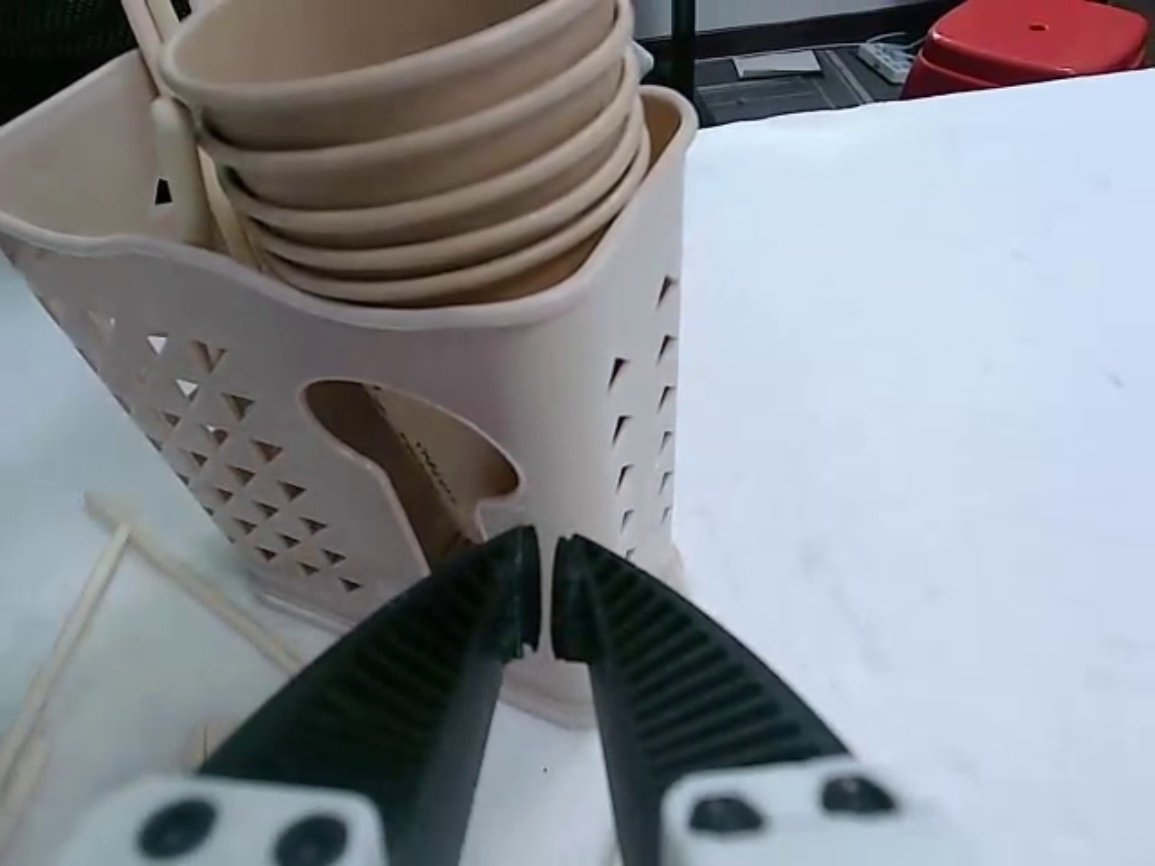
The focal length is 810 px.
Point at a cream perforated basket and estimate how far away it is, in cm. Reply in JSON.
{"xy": [531, 401], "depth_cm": 13.8}
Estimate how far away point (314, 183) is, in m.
0.116
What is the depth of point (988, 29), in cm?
116.3
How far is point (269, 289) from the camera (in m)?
0.140
